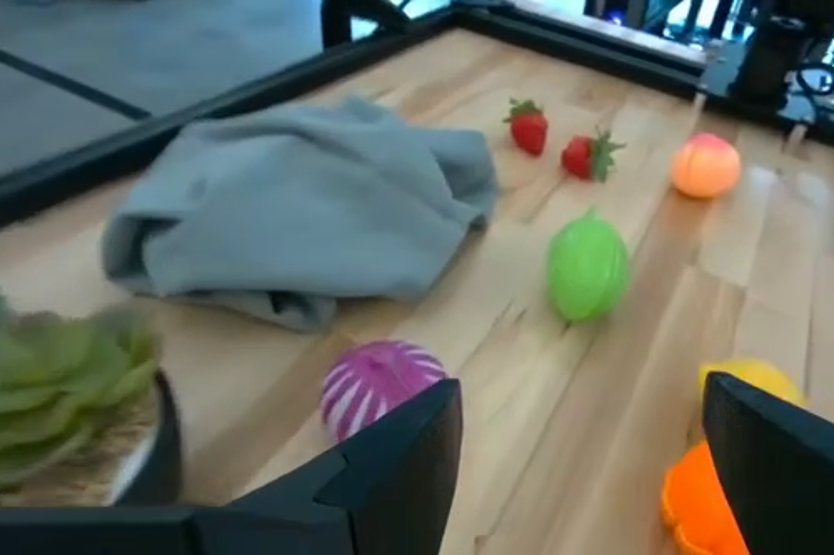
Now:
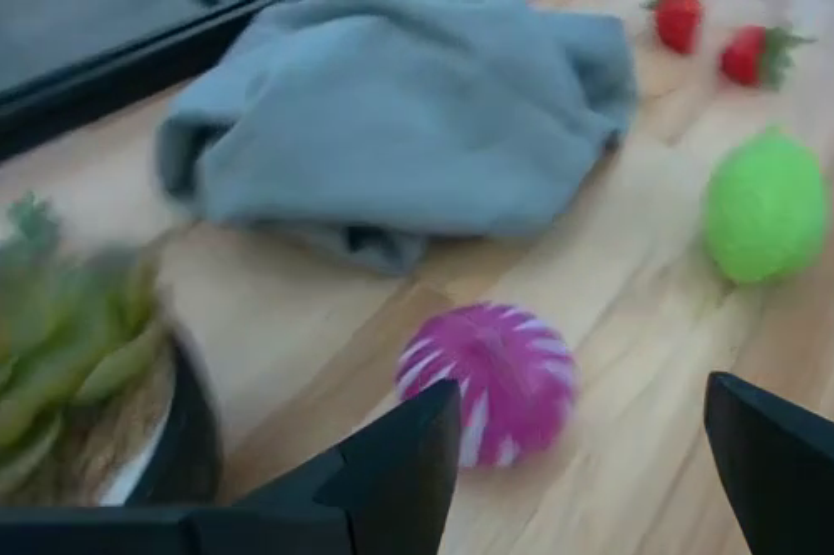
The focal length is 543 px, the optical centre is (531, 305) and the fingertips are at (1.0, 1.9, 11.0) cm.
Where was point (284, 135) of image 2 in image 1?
[222, 226]
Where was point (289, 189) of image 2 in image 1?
[227, 266]
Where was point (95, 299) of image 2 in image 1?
[112, 339]
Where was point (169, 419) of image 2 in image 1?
[158, 433]
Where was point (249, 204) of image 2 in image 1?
[192, 278]
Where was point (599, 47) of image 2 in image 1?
[464, 153]
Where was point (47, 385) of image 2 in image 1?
[82, 395]
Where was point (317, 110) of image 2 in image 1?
[248, 207]
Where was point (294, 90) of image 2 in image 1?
[227, 192]
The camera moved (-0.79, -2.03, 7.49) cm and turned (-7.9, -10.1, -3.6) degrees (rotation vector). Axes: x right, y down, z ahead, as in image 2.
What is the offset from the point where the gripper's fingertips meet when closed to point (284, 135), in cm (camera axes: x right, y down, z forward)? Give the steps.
Match in image 1: (222, 226)
Lens distortion: small
Corrected for the turn = (222, 226) rotated by (7.9, 10.1, 3.6) degrees = (338, 141)
Parallax in x = 338 - 284 = 54 px
Pixels from centre = 338 - 531 = -193 px
Depth = (focal length × move right - pixels from centre × move ahead) / parallax = (543 × (-0.79) - (-193) × 7.49) / 54 = (-428.97 - (-1445.57)) / 54 = 1016.6 / 54 = 18.8 cm
Right of the camera = (x - centre x) × depth / focal length = (284 - 531) × 18.8 / 543 = -8.6 cm
Down from the camera = (y - centre y) × depth / focal length = (135 - 305) × 18.8 / 543 = -5.9 cm
Offset = (right, down, depth) - fingertips = (-8.6, -5.9, 18.8) - (1.0, 1.9, 11.0) = (-9.6, -7.8, 7.8) cm
Would the fingertips close on that exact spot? no
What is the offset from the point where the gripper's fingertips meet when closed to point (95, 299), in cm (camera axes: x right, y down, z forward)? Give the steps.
Match in image 1: (112, 339)
Lens distortion: small
Corrected for the turn = (112, 339) rotated by (7.9, 10.1, 3.6) degrees = (248, 243)
Parallax in x = 248 - 95 = 153 px
Pixels from centre = 248 - 531 = -283 px
Depth = (focal length × move right - pixels from centre × move ahead) / parallax = (543 × (-0.79) - (-283) × 7.49) / 153 = (-428.97 - (-2119.67)) / 153 = 1690.7 / 153 = 11.1 cm
Right of the camera ≈ -9.1 cm
Down from the camera ≈ -0.1 cm
Offset = (right, down, depth) - fingertips = (-9.1, -0.1, 11.1) - (1.0, 1.9, 11.0) = (-10.1, -2.0, 0.1) cm
Would the fingertips close on that exact spot? no
